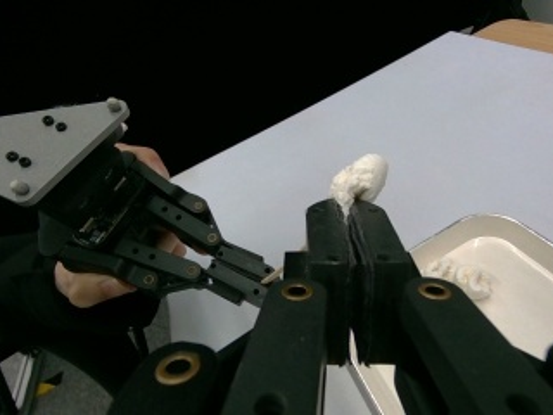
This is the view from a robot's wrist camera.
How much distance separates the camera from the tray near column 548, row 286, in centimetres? 22.3 centimetres.
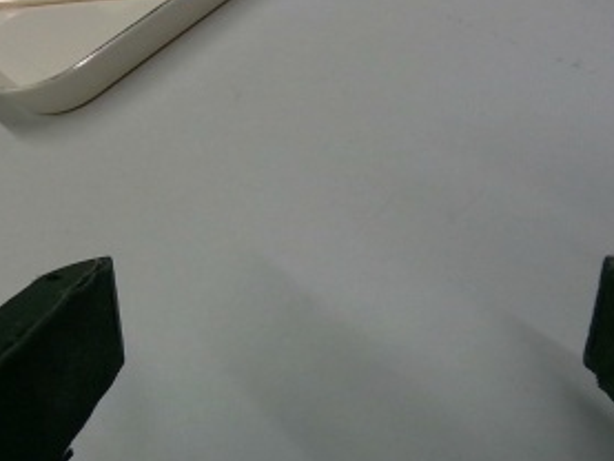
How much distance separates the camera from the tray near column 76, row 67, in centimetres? 18.1 centimetres.
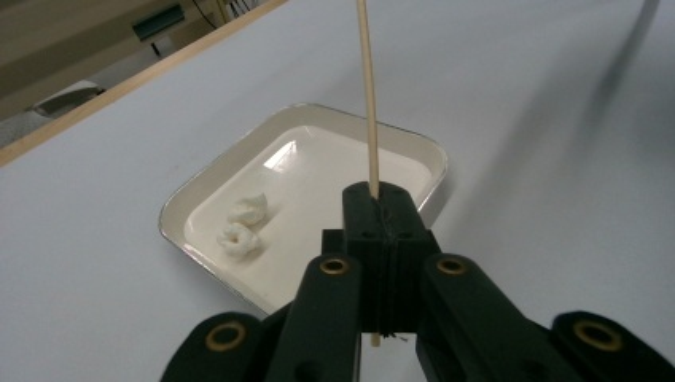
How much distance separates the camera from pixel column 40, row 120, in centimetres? 148.3 centimetres.
